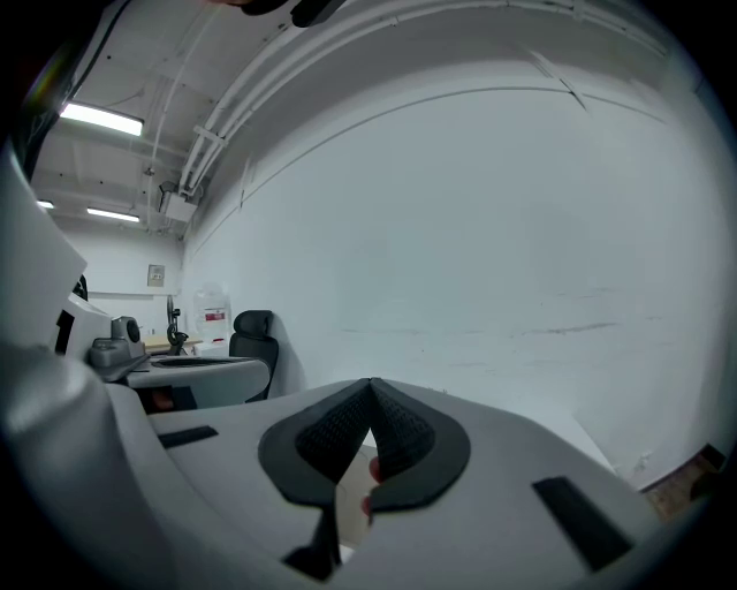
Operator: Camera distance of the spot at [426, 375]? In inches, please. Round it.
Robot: 22in
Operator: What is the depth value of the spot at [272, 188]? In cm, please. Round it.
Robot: 116cm
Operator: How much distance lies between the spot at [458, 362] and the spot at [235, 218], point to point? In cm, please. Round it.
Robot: 221cm
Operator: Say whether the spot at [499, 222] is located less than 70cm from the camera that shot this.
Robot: yep
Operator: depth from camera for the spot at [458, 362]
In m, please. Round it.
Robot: 0.52m
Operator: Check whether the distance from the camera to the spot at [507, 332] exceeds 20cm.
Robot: yep
